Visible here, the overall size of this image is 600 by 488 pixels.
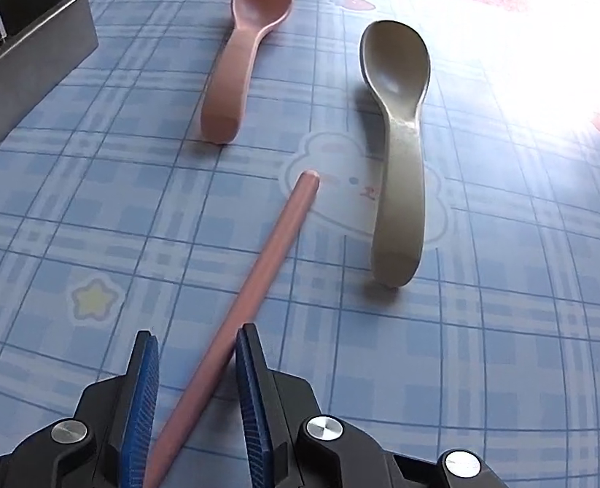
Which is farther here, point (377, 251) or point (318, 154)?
point (318, 154)

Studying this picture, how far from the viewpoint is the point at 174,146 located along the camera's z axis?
175mm

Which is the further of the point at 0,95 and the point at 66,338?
the point at 0,95

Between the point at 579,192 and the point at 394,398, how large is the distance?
5.75 inches

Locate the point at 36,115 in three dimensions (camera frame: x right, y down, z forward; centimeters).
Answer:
(-12.2, -6.2, 18.0)

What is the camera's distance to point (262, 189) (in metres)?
0.17

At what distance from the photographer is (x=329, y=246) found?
0.508 ft

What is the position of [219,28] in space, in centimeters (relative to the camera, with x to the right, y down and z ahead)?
(-4.1, -12.3, 23.5)

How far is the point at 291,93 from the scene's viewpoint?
0.667 ft

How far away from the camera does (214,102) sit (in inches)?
6.83

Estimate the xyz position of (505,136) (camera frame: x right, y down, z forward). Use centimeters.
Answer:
(10.6, -5.2, 20.6)

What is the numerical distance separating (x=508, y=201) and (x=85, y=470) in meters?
0.18

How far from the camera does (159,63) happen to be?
0.691 feet

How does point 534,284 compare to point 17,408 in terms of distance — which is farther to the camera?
point 534,284

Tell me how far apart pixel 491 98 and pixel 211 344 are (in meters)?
0.20

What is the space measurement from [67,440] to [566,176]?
229mm

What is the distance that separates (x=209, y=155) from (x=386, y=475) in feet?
0.45

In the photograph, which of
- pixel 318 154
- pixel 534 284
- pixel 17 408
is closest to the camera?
pixel 17 408

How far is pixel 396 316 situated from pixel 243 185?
7.3 cm

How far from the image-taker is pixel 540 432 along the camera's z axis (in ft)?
0.41

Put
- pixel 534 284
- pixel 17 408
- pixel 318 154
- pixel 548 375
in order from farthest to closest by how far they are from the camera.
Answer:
pixel 318 154
pixel 534 284
pixel 548 375
pixel 17 408

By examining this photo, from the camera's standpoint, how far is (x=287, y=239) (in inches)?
5.99

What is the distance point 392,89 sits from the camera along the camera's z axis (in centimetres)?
19.5
